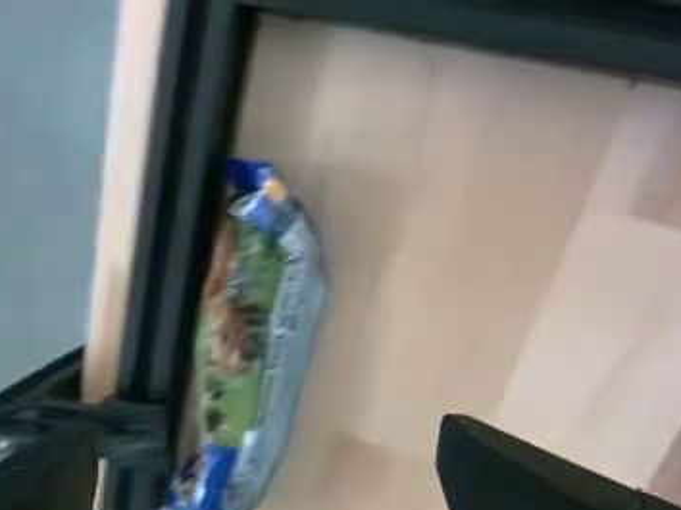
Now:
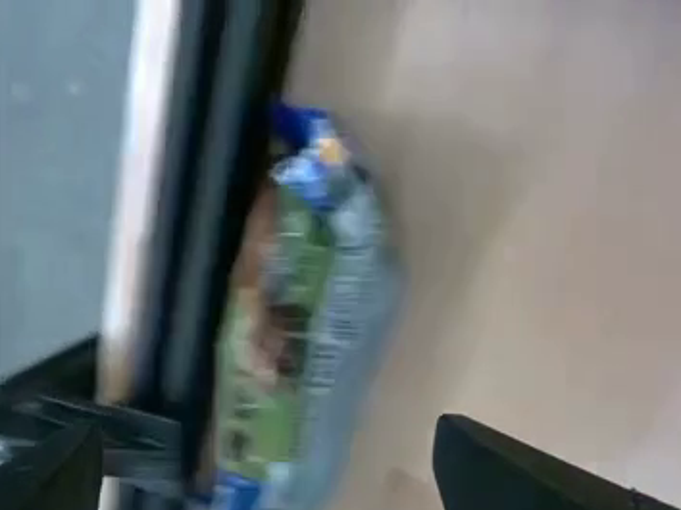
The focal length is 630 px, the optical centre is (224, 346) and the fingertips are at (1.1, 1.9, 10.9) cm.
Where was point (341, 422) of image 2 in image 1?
[292, 394]
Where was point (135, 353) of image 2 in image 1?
[122, 355]
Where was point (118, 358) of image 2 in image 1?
[105, 362]
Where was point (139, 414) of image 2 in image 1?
[127, 406]
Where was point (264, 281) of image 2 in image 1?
[229, 290]
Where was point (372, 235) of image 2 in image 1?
[308, 250]
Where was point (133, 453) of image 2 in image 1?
[124, 438]
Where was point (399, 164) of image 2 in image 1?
[320, 198]
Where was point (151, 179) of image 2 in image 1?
[133, 217]
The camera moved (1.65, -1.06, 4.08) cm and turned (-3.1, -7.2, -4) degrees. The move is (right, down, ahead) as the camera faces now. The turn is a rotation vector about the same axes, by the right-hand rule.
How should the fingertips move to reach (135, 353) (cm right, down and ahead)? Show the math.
Same point in image 1: (122, 355)
Lens distortion: small
Without the rotation = (122, 355) rotated by (3.1, 7.2, 4) degrees = (203, 317)
Disparity in x = 203 - 135 = 68 px
Pixels from centre = 203 - 224 = -21 px
Depth = (focal length * move right - pixels from centre * move ahead) / disparity = (630 * 1.65 - (-21) * 4.08) / 68 = (1039.5 - (-85.68)) / 68 = 1125.18 / 68 = 16.5 cm
Right of the camera = (x - centre x) * depth / focal length = (135 - 224) * 16.5 / 630 = -2.3 cm
Down from the camera = (y - centre y) * depth / focal length = (353 - 346) * 16.5 / 630 = 0.2 cm
Offset = (right, down, depth) - fingertips = (-2.3, 0.2, 16.5) - (1.1, 1.9, 10.9) = (-3.4, -1.7, 5.6) cm
Between the fingers? no
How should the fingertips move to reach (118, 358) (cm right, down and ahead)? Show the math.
Same point in image 1: (105, 362)
Lens distortion: small
Without the rotation = (105, 362) rotated by (3.1, 7.2, 4) degrees = (186, 322)
Disparity in x = 186 - 118 = 68 px
Pixels from centre = 186 - 224 = -38 px
Depth = (focal length * move right - pixels from centre * move ahead) / disparity = (630 * 1.65 - (-38) * 4.08) / 68 = (1039.5 - (-155.04)) / 68 = 1194.54 / 68 = 17.6 cm
Right of the camera = (x - centre x) * depth / focal length = (118 - 224) * 17.6 / 630 = -3.0 cm
Down from the camera = (y - centre y) * depth / focal length = (358 - 346) * 17.6 / 630 = 0.3 cm
Offset = (right, down, depth) - fingertips = (-3.0, 0.3, 17.6) - (1.1, 1.9, 10.9) = (-4.1, -1.6, 6.7) cm
Between the fingers? no
